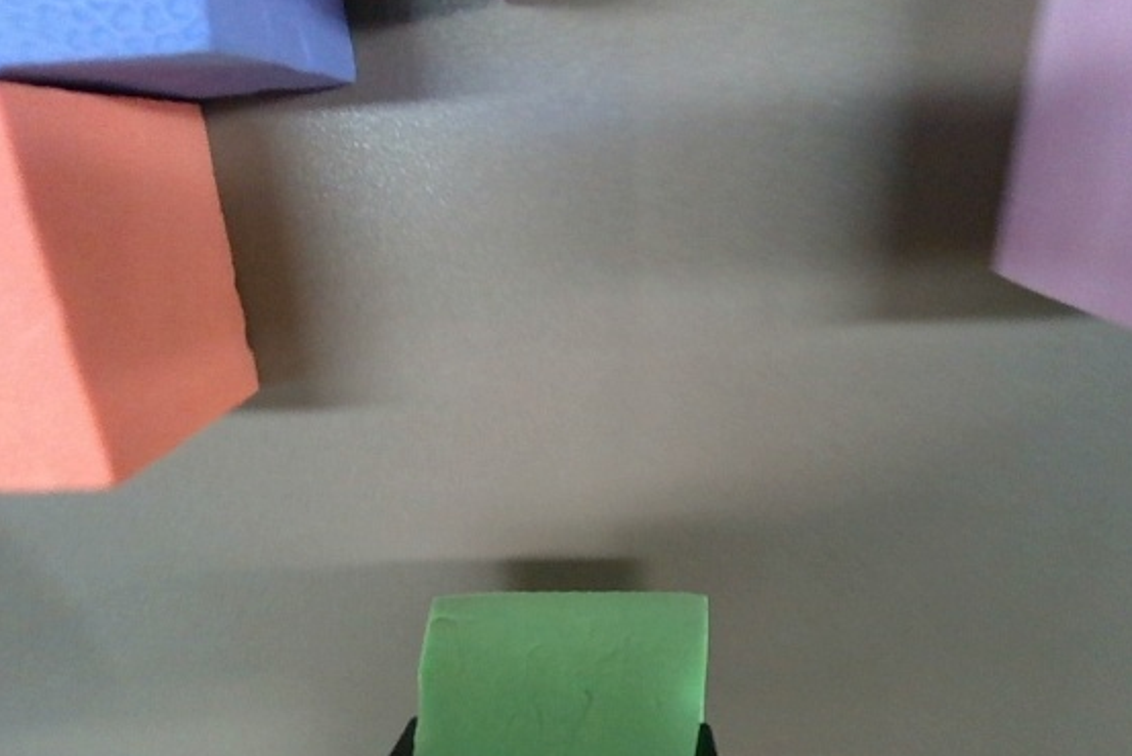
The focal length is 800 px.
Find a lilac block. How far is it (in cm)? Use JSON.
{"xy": [1130, 197], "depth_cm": 12.8}
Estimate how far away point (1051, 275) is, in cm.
15.1
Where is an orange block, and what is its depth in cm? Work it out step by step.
Location: (95, 314)
Edge pixels: (101, 97), (101, 486)
Span in pixels = 486 − 97 = 389 px
True span ≈ 6.5 cm
Distance from the camera = focal length × true span / span in pixels = 800 × 6.5 / 389 = 13.4 cm
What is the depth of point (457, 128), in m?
0.163
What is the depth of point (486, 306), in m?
0.178
